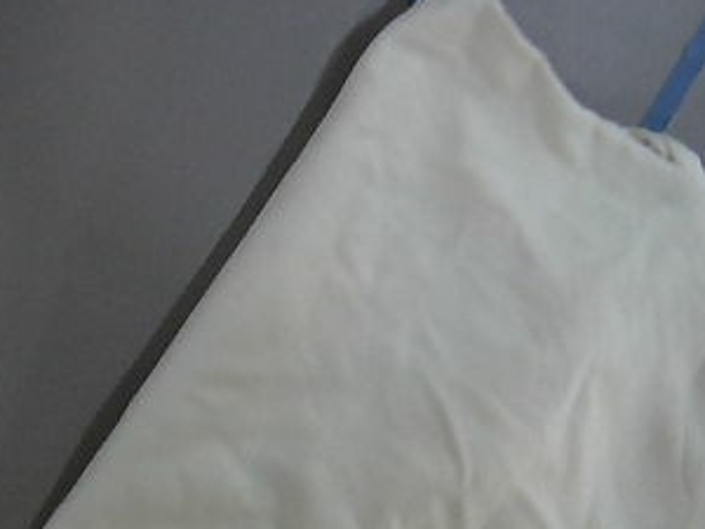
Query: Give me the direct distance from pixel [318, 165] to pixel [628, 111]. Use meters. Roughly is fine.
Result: 0.12 m.
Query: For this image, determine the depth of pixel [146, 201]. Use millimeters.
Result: 289 mm.
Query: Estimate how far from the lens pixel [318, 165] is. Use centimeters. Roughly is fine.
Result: 30 cm.
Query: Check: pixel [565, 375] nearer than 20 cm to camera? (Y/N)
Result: N.
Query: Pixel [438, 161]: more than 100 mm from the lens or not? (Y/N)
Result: Y.
